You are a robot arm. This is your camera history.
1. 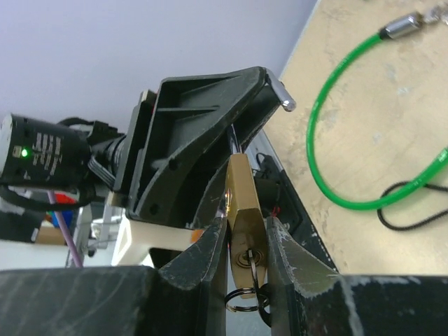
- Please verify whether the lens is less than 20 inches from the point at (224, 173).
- yes
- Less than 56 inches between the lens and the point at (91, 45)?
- yes
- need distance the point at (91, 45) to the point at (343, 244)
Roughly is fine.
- 25 inches
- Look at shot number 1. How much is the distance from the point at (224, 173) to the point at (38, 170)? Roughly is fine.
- 5 inches
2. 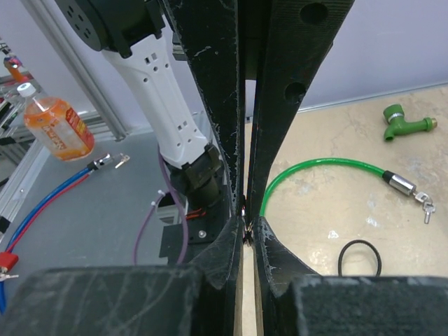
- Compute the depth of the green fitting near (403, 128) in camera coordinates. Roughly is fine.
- 23 inches
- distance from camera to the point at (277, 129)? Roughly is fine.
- 5 inches
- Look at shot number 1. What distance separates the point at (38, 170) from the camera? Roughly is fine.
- 9 inches
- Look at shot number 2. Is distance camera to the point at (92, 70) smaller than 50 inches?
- yes
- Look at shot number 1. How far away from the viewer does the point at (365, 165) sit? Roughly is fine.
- 17 inches
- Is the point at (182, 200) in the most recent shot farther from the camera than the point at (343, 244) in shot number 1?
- yes
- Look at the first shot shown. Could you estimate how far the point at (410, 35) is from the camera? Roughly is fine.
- 15 inches
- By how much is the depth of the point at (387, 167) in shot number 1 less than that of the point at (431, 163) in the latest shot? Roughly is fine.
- 6 inches
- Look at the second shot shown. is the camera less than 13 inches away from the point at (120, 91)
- no
